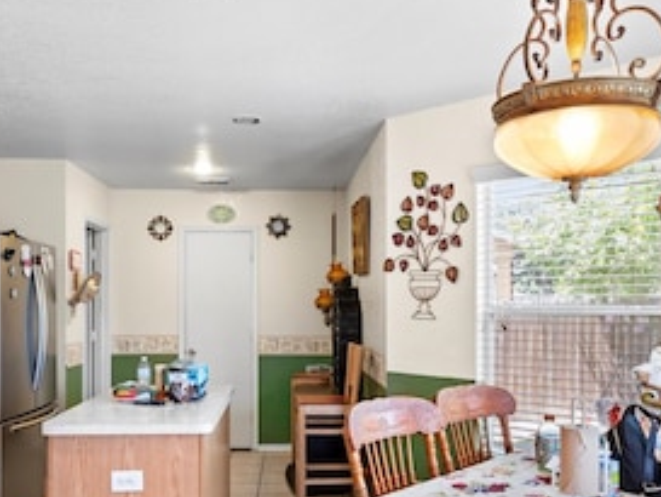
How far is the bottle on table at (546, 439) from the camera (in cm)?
220.0
